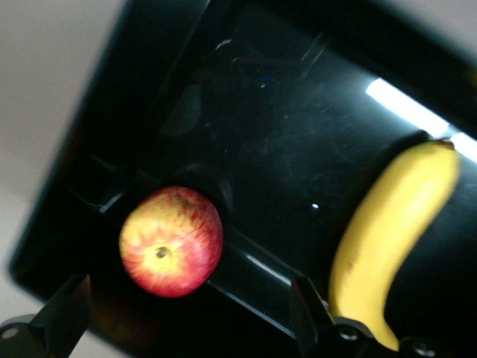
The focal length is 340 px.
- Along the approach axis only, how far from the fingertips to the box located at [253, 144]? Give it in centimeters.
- Around 10.4 cm to go.
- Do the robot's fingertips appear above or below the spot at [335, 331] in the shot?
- The robot's fingertips appear above the spot at [335, 331] in the shot.
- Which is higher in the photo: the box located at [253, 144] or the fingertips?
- The box located at [253, 144] is higher in the photo.
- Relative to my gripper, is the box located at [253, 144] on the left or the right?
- Right for the box located at [253, 144].
